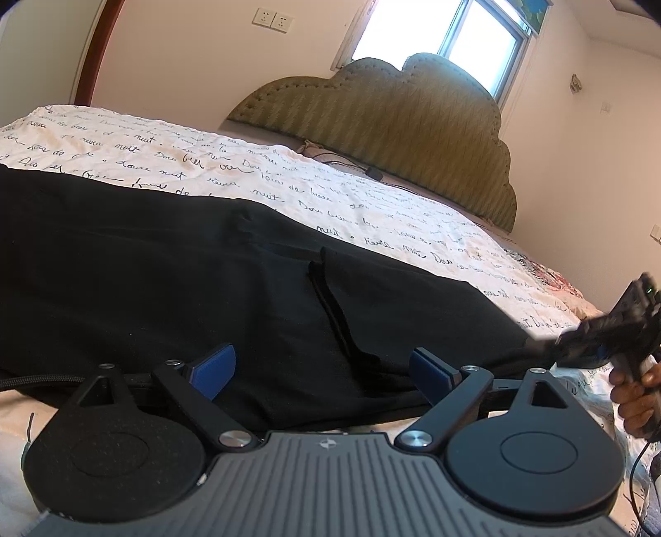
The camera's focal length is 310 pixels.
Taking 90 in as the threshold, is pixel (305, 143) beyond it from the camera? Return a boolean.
False

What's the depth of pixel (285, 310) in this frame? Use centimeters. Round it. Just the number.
20

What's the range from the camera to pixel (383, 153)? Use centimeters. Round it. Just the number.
157

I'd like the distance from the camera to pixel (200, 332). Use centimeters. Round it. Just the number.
16

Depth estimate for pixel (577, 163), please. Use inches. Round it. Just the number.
67

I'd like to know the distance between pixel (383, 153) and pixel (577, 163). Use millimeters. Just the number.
1656

